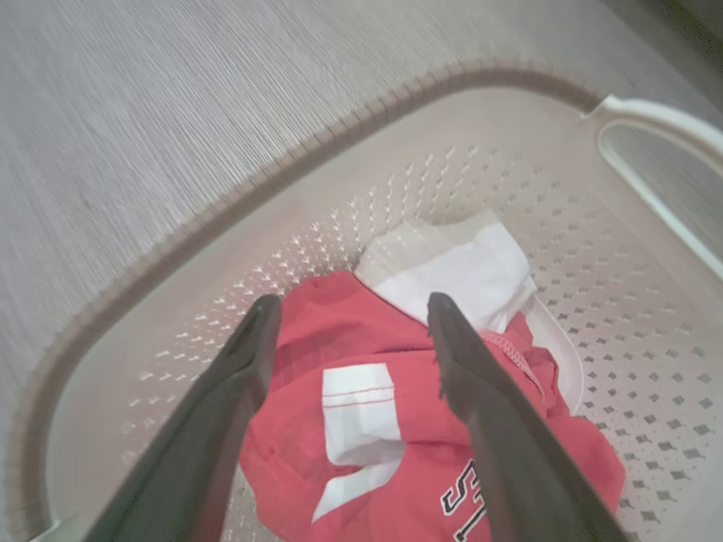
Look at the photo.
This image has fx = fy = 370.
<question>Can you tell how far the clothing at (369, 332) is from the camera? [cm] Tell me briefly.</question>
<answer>The range from the camera to the clothing at (369, 332) is 19.9 centimeters.</answer>
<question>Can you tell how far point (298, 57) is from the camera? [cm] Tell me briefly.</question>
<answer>The range from the camera to point (298, 57) is 35.5 centimeters.</answer>
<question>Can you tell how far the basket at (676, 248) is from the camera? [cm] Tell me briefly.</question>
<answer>The range from the camera to the basket at (676, 248) is 16.5 centimeters.</answer>
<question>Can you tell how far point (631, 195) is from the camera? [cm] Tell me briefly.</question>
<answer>The range from the camera to point (631, 195) is 16.8 centimeters.</answer>
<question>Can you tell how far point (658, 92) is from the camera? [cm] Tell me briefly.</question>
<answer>The range from the camera to point (658, 92) is 34.9 centimeters.</answer>
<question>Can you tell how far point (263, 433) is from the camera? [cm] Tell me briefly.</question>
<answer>The range from the camera to point (263, 433) is 19.2 centimeters.</answer>
